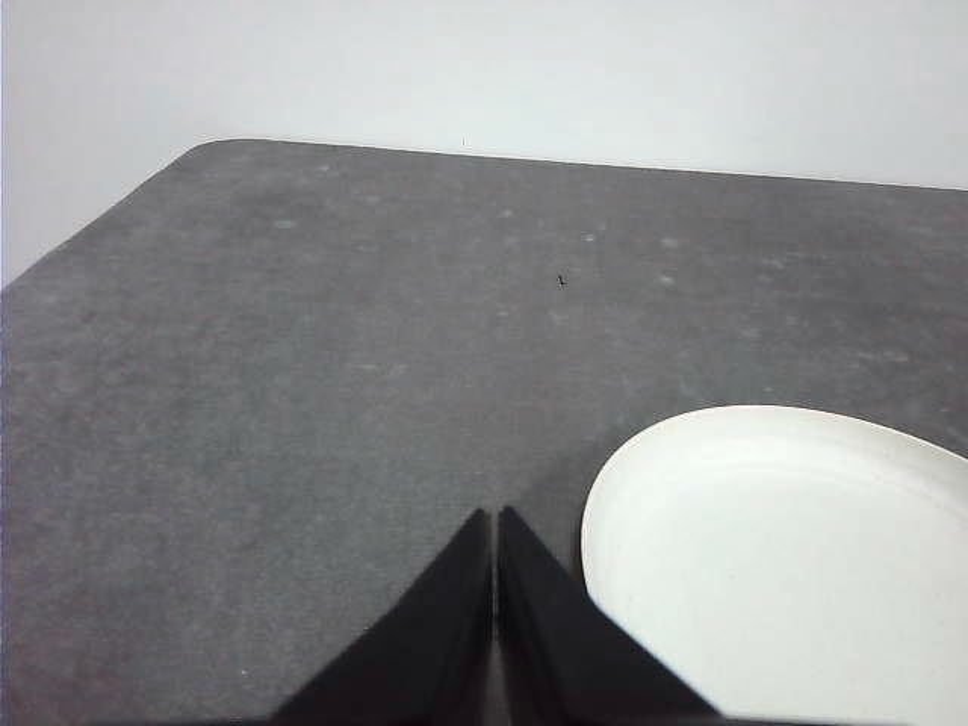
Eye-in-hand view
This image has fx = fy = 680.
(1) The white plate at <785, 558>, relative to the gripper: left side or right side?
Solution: Right.
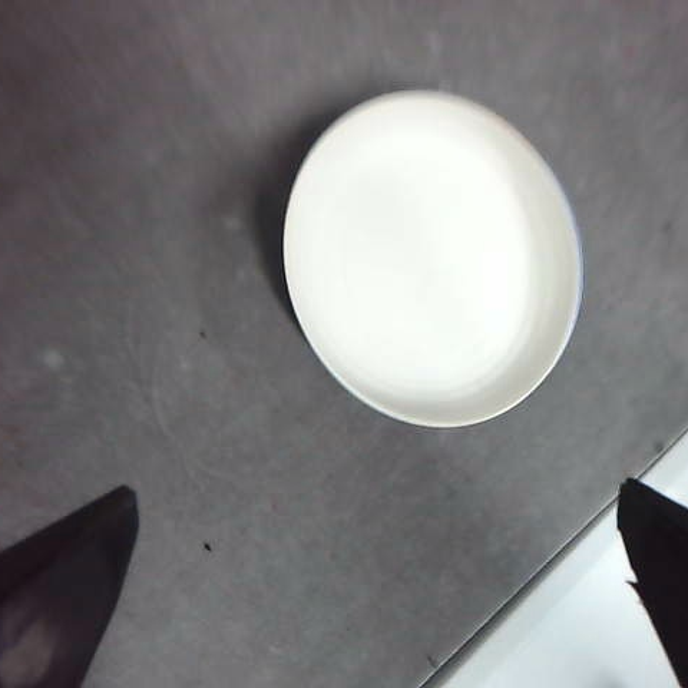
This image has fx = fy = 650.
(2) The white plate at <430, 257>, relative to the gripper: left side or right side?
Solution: Right.
